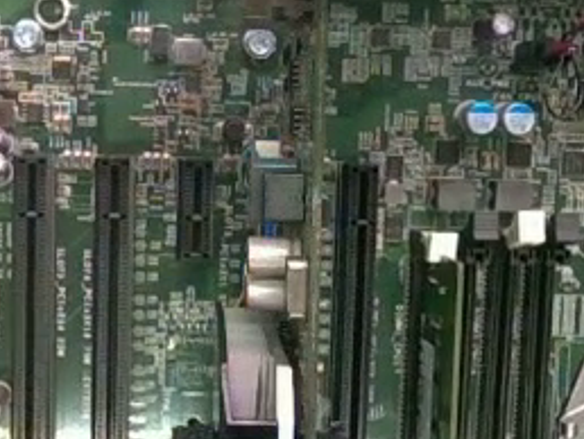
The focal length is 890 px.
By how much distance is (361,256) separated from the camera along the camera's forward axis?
231 mm

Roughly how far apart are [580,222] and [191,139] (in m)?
0.097

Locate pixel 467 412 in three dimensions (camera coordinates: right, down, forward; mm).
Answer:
(46, 51, 241)

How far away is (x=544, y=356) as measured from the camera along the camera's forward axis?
9.50 inches

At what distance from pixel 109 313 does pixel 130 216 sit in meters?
0.026

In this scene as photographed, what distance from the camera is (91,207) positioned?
225 millimetres

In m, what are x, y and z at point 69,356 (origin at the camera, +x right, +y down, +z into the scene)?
(-0.058, 0.035, 0.228)

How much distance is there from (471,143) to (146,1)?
91mm

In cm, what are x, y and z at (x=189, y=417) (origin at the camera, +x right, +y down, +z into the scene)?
(-2.7, 5.2, 23.4)

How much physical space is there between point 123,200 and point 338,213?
5.5cm

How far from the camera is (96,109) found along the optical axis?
0.223 meters

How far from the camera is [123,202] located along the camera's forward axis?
0.735ft

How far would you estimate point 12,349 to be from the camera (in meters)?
0.226

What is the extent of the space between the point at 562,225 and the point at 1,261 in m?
0.140

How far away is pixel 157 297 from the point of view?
23.0 cm

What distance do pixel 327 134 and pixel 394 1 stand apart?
0.125ft

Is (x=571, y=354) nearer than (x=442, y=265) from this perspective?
No

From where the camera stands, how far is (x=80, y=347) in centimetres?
22.9

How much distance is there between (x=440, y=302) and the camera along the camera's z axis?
9.25 inches
